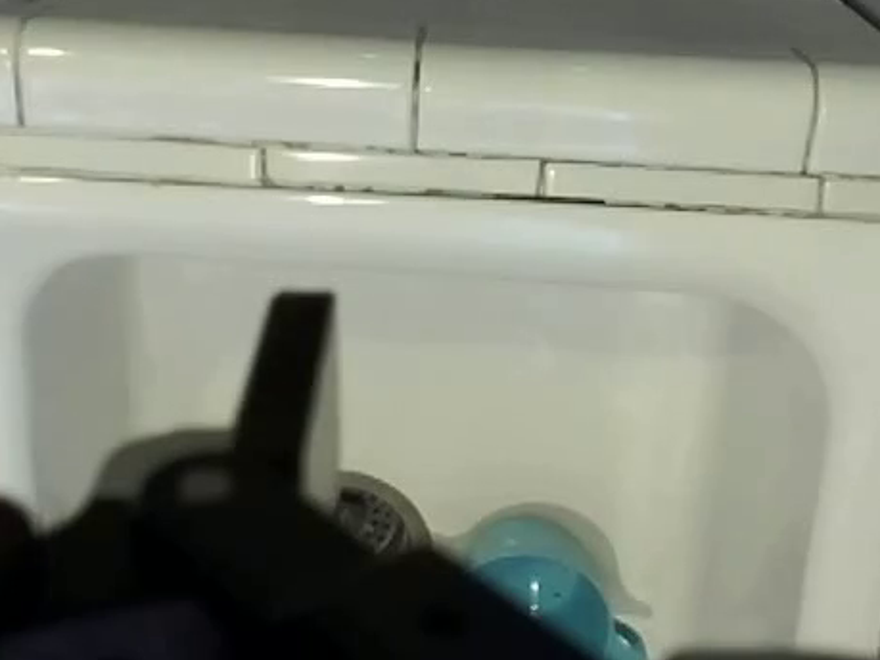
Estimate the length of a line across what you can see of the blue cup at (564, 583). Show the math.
Actual size ≈ 11.4 cm
Edges: (480, 524), (643, 640)
Size in the image = sqrt((643 - 480)^2 + (640 - 524)^2) = 200 px
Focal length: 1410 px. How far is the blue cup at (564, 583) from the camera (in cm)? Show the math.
Depth = focal length * actual size / size in the image = 1410 * 11.4 / 200 = 80.4 cm
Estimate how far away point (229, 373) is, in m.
0.809
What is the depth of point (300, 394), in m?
0.132
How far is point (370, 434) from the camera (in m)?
0.816
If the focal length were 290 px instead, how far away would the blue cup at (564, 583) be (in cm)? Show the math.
Depth = focal length * actual size / size in the image = 290 * 11.4 / 200 = 16.5 cm
